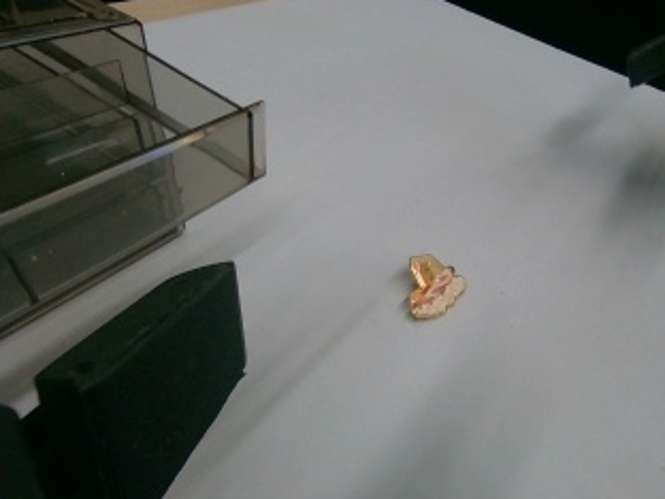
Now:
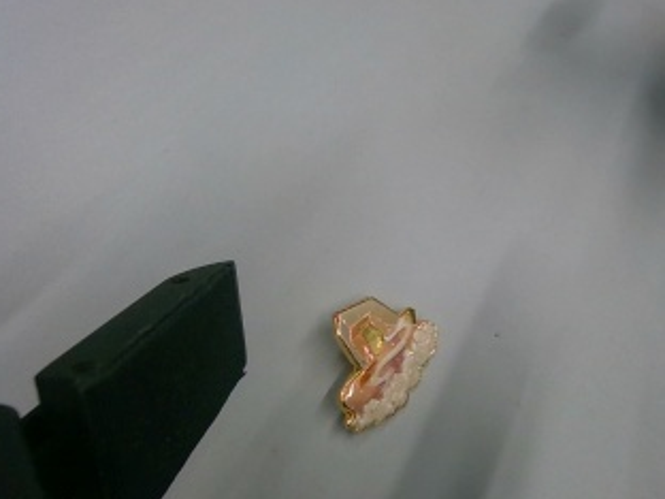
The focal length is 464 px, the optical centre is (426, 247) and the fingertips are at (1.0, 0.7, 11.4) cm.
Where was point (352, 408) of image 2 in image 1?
[416, 305]
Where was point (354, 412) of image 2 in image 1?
[416, 306]
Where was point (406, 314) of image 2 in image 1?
[449, 268]
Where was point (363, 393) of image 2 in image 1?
[422, 299]
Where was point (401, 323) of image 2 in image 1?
[446, 271]
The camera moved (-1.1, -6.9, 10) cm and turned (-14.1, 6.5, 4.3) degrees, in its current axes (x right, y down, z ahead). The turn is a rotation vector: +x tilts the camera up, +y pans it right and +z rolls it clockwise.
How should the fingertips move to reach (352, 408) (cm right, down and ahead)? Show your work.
Match in image 1: (416, 305)
Lens distortion: small
With the camera's turn undone = (416, 305) rotated by (14.1, -6.5, -4.3) degrees = (363, 193)
Disparity in y = 193 - 408 = -215 px
Pixels from centre = 193 - 247 = -54 px
Depth = (focal length * move down - pixels from centre * move ahead) / disparity = (464 * (-6.9) - (-54) * 10) / (-215) = (-3201.6 - (-540)) / (-215) = -2661.6 / (-215) = 12.4 cm
Right of the camera = (x - centre x) * depth / focal length = (352 - 426) * 12.4 / 464 = -2.0 cm
Down from the camera = (y - centre y) * depth / focal length = (408 - 247) * 12.4 / 464 = 4.3 cm
From the fingertips = (right, down, depth) - fingertips = (-2.0, 4.3, 12.4) - (1.0, 0.7, 11.4) = (-3.0, 3.6, 1.0) cm
Between the fingers? no
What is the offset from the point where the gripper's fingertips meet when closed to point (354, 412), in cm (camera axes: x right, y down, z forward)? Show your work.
Match in image 1: (416, 306)
Lens distortion: small
With the camera's turn undone = (416, 306) rotated by (14.1, -6.5, -4.3) degrees = (363, 194)
Disparity in y = 194 - 412 = -218 px
Pixels from centre = 194 - 247 = -53 px
Depth = (focal length * move down - pixels from centre * move ahead) / disparity = (464 * (-6.9) - (-53) * 10) / (-218) = (-3201.6 - (-530)) / (-218) = -2671.6 / (-218) = 12.3 cm
Right of the camera = (x - centre x) * depth / focal length = (354 - 426) * 12.3 / 464 = -1.9 cm
Down from the camera = (y - centre y) * depth / focal length = (412 - 247) * 12.3 / 464 = 4.4 cm
From the fingertips = (right, down, depth) - fingertips = (-1.9, 4.4, 12.3) - (1.0, 0.7, 11.4) = (-2.9, 3.7, 0.9) cm
Between the fingers? no
